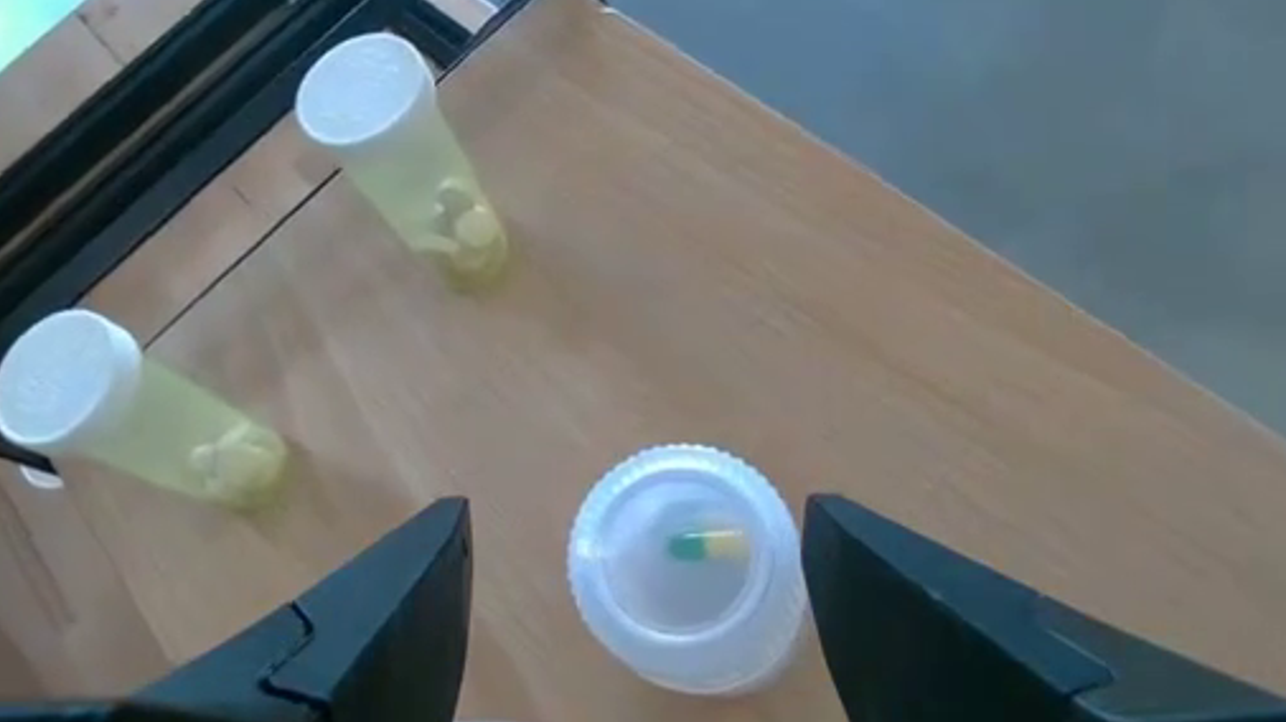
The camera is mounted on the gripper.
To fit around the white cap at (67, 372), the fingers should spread 2.7 centimetres.
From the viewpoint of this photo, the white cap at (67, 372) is 14.8 centimetres away.
